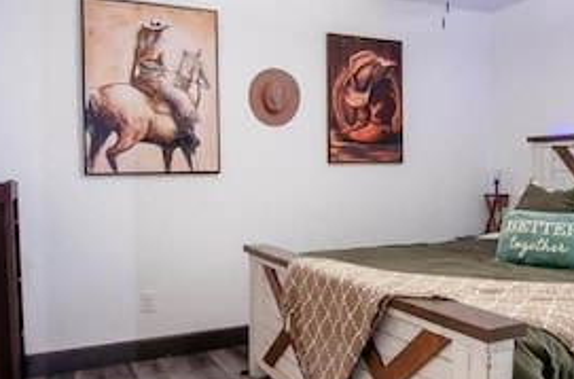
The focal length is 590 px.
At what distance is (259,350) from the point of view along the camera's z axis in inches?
127

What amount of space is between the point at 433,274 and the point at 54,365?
7.65 ft

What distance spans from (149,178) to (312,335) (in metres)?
1.82

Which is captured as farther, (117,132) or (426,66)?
(426,66)

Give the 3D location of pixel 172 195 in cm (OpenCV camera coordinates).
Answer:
(-68, 4, 386)

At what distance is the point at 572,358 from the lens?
1.61 metres

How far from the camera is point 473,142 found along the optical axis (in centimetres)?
472

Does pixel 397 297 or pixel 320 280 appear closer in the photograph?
pixel 397 297

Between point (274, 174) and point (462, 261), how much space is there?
5.41 ft

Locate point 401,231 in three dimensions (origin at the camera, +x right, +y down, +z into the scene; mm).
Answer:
(900, 325, 4490)

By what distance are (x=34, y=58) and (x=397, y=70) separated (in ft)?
7.81

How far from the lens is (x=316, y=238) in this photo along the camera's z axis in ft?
13.9

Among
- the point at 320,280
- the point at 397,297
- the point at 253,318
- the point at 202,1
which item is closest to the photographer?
the point at 397,297

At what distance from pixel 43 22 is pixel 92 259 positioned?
54.7 inches

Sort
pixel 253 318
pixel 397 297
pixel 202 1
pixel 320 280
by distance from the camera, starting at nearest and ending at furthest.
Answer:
pixel 397 297 → pixel 320 280 → pixel 253 318 → pixel 202 1

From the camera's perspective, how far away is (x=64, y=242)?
3671 millimetres

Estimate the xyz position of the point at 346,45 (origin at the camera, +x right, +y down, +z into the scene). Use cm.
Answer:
(45, -104, 423)

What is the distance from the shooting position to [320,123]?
13.8 ft

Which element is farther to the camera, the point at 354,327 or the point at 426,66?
the point at 426,66

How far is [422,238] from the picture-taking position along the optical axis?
4553 millimetres

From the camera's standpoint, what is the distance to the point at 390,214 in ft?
14.6

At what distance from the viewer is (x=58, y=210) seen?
3660 mm

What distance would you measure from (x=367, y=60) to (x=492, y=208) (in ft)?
5.04
